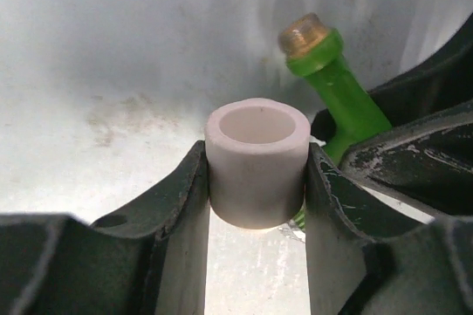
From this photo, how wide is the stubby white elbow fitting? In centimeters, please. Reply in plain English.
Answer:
The stubby white elbow fitting: about 3.0cm.
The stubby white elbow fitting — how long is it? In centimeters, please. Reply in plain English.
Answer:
It's 4.3cm long.
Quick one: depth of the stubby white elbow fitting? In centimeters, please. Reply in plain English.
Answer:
Approximately 12.9cm.
